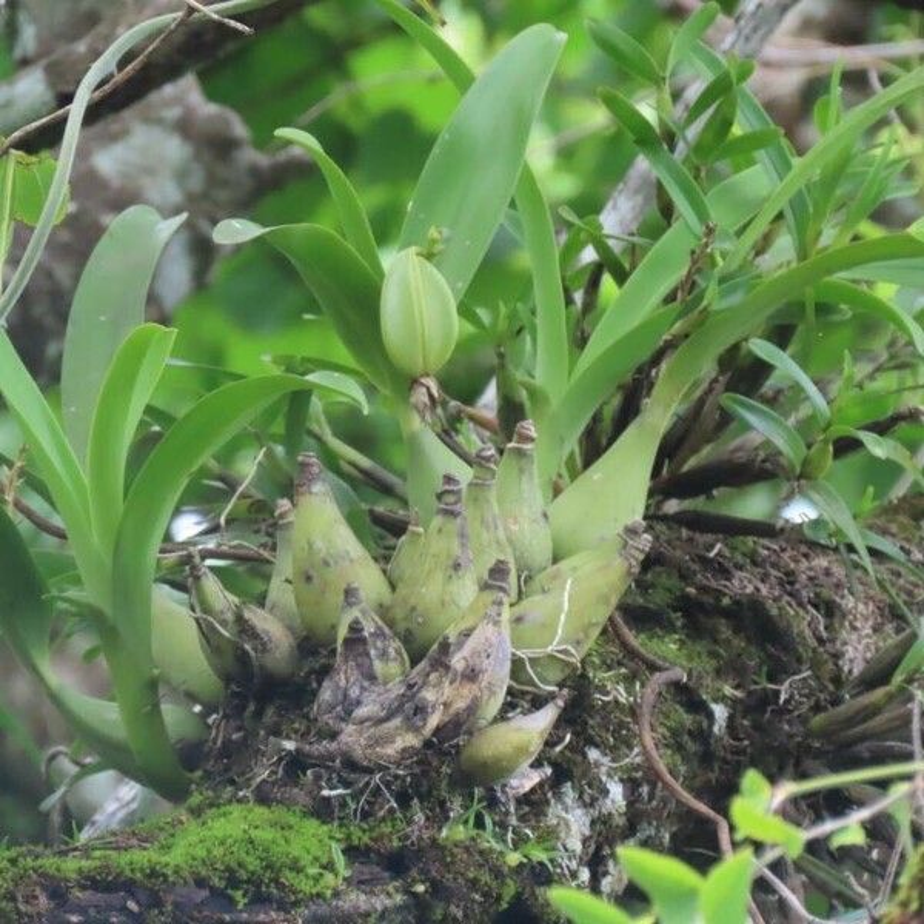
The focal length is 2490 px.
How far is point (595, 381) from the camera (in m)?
0.907
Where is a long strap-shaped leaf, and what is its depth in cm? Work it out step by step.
Pixel: (168, 492)
Endpoints: (116, 627), (242, 381)
Span in pixels = sqrt((242 - 116)^2 + (627 - 381)^2) = 276 px
Real span ≈ 9.2 cm
Depth = focal length * real span / span in pixels = 2490 * 9.2 / 276 = 83.0 cm
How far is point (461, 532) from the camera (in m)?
0.834
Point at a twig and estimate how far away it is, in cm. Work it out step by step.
Pixel: (164, 547)
Endpoints: (13, 507), (271, 559)
Span in pixels = sqrt((271 - 13)^2 + (559 - 507)^2) = 263 px
Real span ≈ 9.9 cm
Depth = focal length * real span / span in pixels = 2490 * 9.9 / 263 = 93.7 cm
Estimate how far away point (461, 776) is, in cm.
81.1
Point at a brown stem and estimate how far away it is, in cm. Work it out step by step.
Pixel: (659, 764)
Endpoints: (646, 686), (723, 855)
Span in pixels = sqrt((723 - 646)^2 + (855 - 686)^2) = 186 px
Real span ≈ 6.4 cm
Depth = focal length * real span / span in pixels = 2490 * 6.4 / 186 = 85.7 cm
